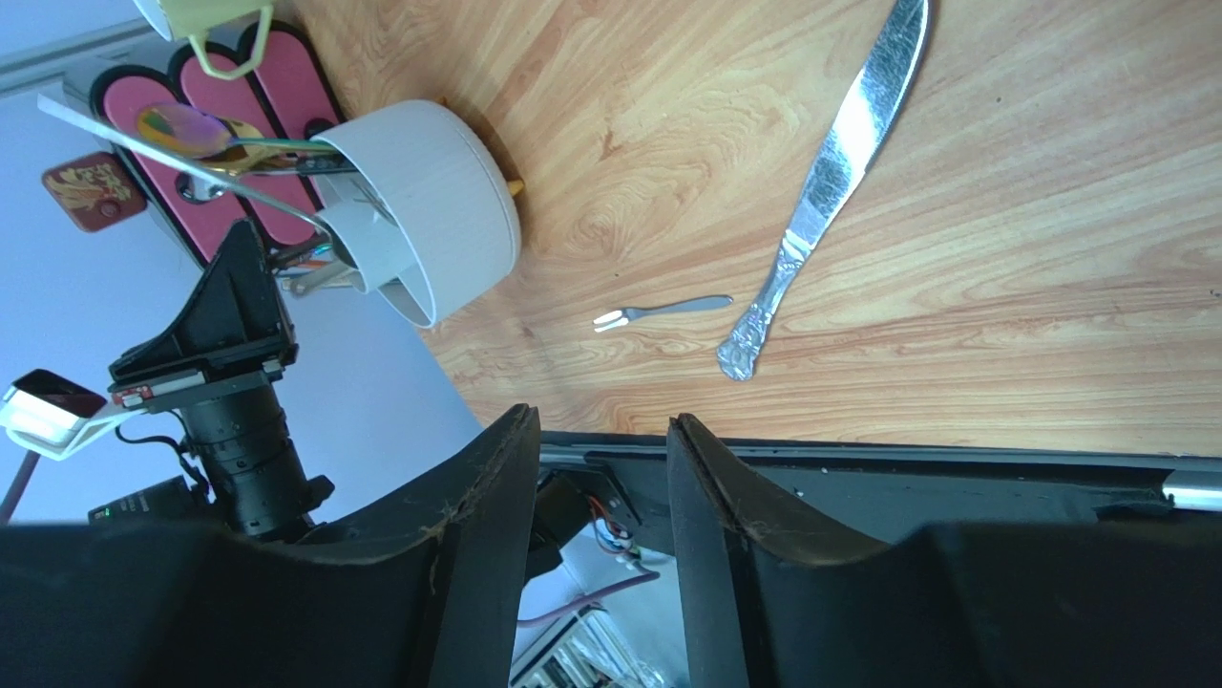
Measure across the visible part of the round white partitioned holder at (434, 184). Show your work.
Real size ≈ 14.0 cm
Opposite edges: (380, 109), (459, 308)
Apparent size = √((459 − 380)² + (308 − 109)²) = 214 px
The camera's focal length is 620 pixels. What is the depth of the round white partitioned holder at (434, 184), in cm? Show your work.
Depth = focal length × real size / apparent size = 620 × 14.0 / 214 = 40.6 cm
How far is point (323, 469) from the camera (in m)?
0.84
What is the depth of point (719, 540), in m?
0.07
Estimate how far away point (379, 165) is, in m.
0.37
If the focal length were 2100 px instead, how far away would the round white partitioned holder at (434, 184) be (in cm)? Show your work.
Depth = focal length × real size / apparent size = 2100 × 14.0 / 214 = 137.4 cm
